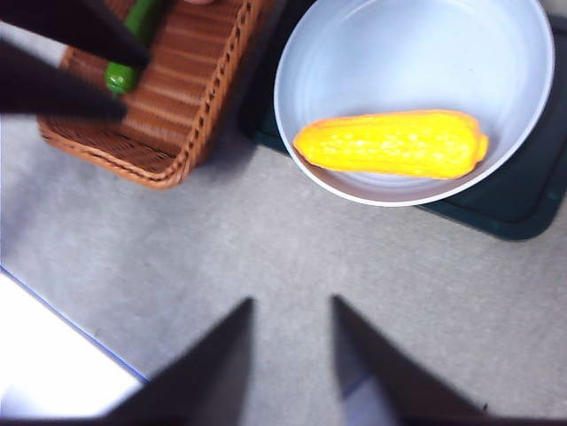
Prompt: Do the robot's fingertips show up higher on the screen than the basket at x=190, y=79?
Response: no

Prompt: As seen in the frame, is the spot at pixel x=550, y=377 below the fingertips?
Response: yes

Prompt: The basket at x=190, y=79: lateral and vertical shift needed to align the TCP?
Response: 9.8 cm left / 5.1 cm up

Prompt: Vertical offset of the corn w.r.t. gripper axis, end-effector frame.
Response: 1.6 cm up

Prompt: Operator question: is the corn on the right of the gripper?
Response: yes

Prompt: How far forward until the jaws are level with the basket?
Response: 30.8 cm

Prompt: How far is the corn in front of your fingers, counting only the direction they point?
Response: 17.3 cm

